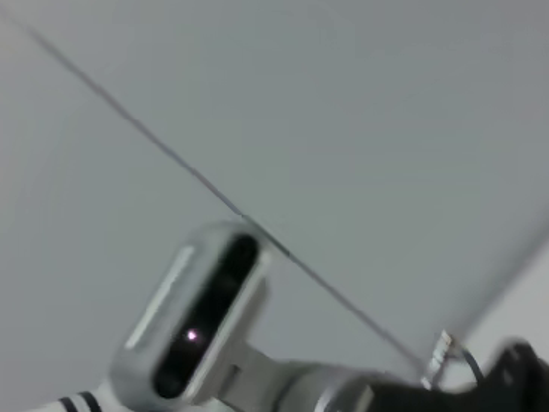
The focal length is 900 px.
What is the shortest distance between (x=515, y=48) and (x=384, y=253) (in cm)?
22.2

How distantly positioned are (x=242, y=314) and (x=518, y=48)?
1.746 feet

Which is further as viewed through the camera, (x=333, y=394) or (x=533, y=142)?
(x=533, y=142)

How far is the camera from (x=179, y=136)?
2.566ft

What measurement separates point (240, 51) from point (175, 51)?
2.23 inches

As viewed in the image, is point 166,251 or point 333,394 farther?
point 166,251

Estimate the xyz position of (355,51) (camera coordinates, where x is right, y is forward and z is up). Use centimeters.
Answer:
(7.2, 80.0, 13.8)

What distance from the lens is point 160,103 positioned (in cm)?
77.8

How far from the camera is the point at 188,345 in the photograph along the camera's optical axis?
375mm

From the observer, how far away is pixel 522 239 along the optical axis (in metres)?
0.830

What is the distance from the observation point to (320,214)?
0.804 m

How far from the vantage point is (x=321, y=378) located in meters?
0.378

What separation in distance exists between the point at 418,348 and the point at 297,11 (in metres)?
0.323

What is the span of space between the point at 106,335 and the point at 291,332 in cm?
16.1

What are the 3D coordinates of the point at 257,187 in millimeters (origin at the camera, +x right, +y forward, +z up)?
(-15, 795, 16)

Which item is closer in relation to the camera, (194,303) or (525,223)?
(194,303)

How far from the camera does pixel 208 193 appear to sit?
788 millimetres

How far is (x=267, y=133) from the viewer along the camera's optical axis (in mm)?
793

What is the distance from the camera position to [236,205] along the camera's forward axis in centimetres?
79.4

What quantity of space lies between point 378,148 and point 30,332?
0.340 m

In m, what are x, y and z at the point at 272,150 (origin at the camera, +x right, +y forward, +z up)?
(-0.002, 0.795, 0.049)
